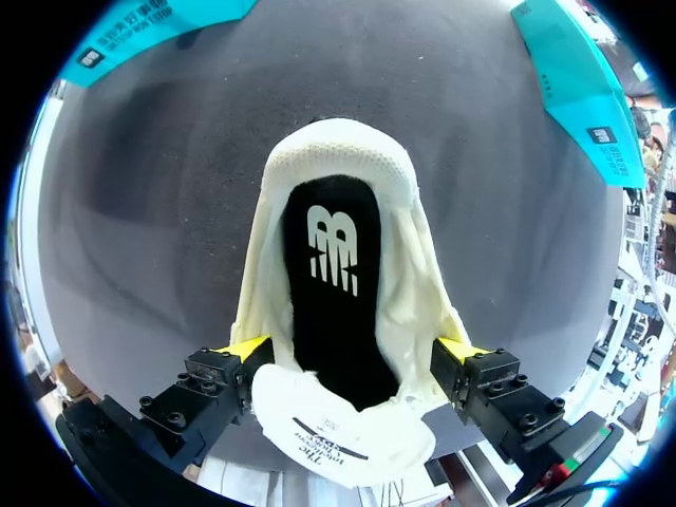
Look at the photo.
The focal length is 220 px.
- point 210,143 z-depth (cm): 13.9
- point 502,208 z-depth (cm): 19.2
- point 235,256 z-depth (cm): 16.3
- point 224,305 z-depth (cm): 17.0
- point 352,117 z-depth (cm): 15.4
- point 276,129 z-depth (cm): 14.7
